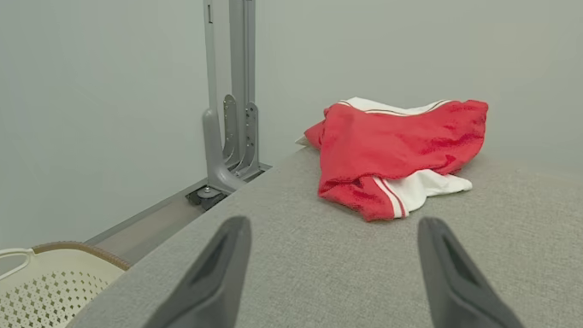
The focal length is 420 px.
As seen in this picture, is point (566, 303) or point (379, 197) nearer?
point (566, 303)

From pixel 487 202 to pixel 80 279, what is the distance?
556 mm

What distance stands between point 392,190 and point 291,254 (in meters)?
0.114

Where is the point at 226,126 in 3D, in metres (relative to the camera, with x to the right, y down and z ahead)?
(-0.147, -0.083, 0.980)

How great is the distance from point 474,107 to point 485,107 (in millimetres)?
11

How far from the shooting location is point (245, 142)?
39.03 inches

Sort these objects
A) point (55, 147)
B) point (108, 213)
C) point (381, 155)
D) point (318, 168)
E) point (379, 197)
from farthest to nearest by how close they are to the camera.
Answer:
point (108, 213)
point (55, 147)
point (318, 168)
point (381, 155)
point (379, 197)

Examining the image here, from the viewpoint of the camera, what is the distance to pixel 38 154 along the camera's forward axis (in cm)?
60.0

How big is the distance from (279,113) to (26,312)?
0.594m

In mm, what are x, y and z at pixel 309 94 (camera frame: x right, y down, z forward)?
(38, -144, 890)

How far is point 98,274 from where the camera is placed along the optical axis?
1.987ft

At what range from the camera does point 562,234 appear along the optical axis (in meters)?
0.328

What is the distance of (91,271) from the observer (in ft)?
1.988

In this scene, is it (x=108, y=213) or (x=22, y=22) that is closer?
(x=22, y=22)

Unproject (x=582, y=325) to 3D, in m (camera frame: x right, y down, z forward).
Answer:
(0.185, 0.102, 0.240)

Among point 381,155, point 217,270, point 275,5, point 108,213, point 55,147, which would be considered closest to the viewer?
point 217,270

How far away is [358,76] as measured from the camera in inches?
32.57

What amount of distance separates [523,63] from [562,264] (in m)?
0.494

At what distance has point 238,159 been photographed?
1.001 m

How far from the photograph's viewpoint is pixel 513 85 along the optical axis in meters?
0.699

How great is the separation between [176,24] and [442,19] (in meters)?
0.457

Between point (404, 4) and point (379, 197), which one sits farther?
point (404, 4)

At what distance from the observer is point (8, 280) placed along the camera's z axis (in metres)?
0.552
